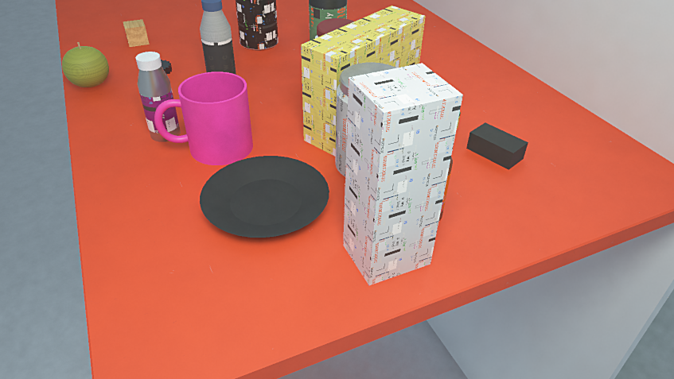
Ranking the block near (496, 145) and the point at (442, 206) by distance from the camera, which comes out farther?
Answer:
block near (496, 145)
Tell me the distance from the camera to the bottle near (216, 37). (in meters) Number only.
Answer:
0.796
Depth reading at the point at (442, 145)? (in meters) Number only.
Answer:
0.455
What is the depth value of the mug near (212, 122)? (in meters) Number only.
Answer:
0.653
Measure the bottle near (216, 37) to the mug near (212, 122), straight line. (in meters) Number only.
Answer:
0.209
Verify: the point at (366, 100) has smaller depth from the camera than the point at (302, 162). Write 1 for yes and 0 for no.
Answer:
1
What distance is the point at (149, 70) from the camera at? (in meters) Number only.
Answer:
0.674
